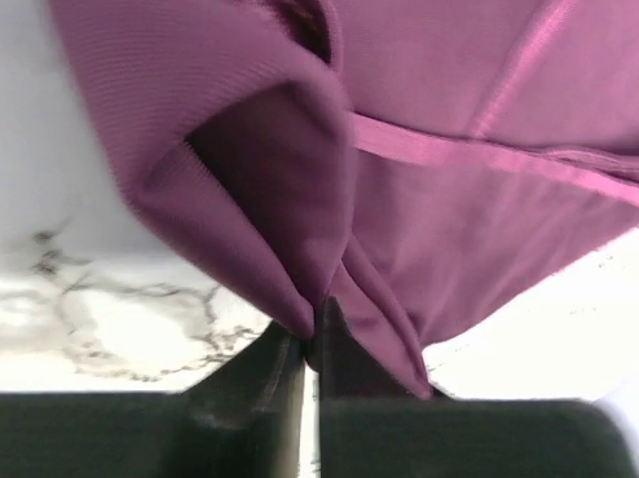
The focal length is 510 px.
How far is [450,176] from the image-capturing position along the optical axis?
6.58 inches

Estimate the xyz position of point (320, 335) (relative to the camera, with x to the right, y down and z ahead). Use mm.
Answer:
(0, 20, 107)

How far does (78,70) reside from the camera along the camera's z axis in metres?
0.088

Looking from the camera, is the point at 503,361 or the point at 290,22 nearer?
the point at 290,22

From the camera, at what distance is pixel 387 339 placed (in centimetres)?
19.2

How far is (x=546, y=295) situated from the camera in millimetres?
306

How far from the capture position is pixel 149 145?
0.092 meters

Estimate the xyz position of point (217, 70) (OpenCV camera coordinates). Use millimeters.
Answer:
(-18, -30, 90)

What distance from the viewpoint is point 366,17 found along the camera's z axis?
11.4cm

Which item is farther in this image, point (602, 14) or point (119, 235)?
point (602, 14)

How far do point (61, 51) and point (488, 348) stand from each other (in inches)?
11.83

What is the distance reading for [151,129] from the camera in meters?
0.091

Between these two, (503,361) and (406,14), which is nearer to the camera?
(406,14)

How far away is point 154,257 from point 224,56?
63 mm

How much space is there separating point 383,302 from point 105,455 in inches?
6.15

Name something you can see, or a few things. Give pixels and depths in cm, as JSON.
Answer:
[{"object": "napkin", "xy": [305, 313], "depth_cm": 12.3}]

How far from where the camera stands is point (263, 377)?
8.5 cm

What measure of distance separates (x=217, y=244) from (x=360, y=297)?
74 mm
